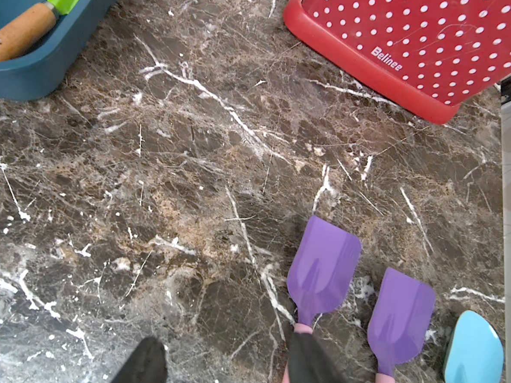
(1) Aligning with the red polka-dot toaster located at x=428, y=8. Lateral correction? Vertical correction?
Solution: 21.1 centimetres to the right, 10.7 centimetres up
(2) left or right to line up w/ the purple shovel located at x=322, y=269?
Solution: Right
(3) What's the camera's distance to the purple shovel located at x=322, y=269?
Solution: 30.0 centimetres
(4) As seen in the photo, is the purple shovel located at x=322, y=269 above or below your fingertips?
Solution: Above
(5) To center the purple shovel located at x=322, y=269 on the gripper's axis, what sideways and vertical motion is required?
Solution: 9.6 centimetres to the right, 11.9 centimetres down
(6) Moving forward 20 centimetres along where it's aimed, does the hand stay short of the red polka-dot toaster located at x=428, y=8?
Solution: Yes
